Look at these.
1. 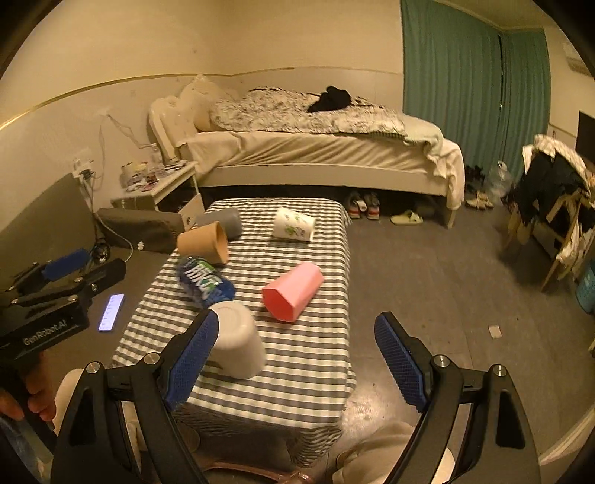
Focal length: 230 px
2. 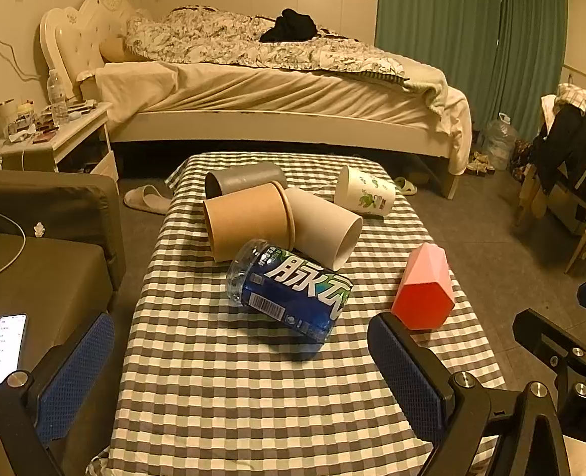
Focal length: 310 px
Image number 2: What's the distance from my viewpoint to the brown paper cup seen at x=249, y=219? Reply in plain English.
Roughly 316 millimetres.
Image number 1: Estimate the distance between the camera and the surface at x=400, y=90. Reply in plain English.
The depth is 1963 millimetres.
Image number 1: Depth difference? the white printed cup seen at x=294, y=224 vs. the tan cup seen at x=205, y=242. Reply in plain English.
Approximately 65 millimetres.
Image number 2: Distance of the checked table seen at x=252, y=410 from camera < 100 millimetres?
Nope
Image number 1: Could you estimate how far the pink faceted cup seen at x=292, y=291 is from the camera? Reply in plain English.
323 millimetres, roughly.
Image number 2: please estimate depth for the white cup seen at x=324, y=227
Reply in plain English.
That's 334 millimetres.
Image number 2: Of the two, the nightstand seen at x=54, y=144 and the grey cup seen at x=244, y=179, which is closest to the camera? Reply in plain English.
It looks like the grey cup is nearer.
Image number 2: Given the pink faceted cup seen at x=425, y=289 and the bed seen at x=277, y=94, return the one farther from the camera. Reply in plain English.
Looks like the bed.
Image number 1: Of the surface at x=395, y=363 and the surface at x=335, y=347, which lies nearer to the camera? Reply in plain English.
That's the surface at x=395, y=363.
